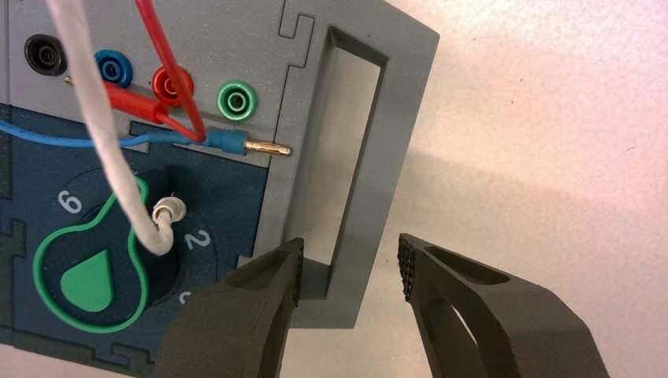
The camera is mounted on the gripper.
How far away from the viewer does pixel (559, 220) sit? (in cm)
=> The camera is 20.7 centimeters from pixel (559, 220).
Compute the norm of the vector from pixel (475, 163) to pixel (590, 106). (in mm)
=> Straight line: 70 millimeters.
